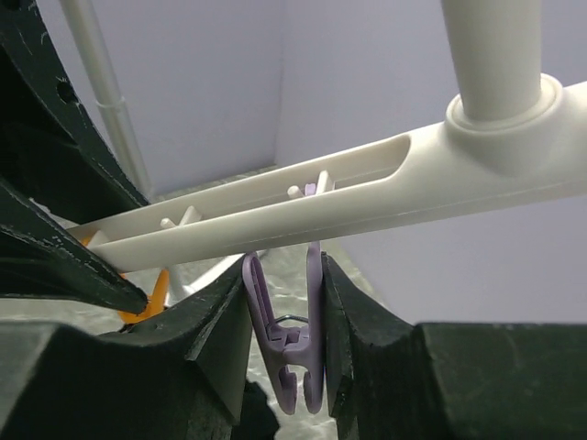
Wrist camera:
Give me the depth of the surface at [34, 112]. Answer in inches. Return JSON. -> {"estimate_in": 5.2}
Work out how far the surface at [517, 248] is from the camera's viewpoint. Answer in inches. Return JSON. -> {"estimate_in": 15.2}
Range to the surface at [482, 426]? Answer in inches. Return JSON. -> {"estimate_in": 1.1}
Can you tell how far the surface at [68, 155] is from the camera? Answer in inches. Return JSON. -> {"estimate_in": 5.6}
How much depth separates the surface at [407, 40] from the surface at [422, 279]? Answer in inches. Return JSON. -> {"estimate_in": 3.5}
